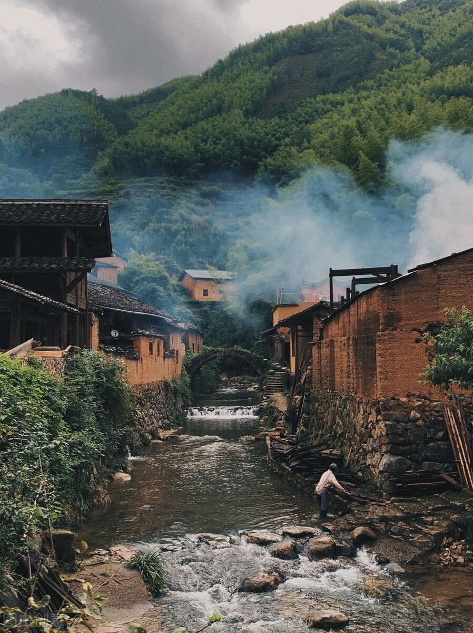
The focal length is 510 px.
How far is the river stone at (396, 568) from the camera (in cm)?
946.1
